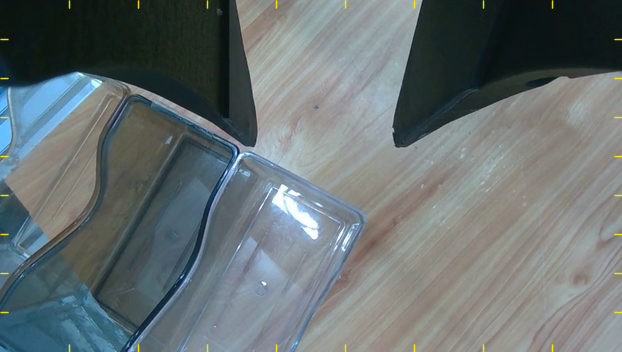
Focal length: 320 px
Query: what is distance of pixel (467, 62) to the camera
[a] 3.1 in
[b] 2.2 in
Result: [a] 3.1 in
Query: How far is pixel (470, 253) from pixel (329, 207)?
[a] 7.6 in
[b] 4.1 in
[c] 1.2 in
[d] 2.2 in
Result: [b] 4.1 in
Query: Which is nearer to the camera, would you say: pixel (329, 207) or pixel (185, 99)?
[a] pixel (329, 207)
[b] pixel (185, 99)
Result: [b] pixel (185, 99)
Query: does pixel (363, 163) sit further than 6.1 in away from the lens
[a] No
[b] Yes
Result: [b] Yes
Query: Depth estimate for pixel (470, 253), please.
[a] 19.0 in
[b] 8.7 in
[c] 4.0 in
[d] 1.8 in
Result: [b] 8.7 in
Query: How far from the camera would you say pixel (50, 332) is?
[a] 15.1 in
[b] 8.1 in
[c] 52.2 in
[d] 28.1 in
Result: [b] 8.1 in
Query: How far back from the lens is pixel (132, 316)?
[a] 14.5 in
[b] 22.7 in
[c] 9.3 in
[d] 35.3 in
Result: [c] 9.3 in
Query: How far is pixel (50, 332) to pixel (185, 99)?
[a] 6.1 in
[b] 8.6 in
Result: [b] 8.6 in
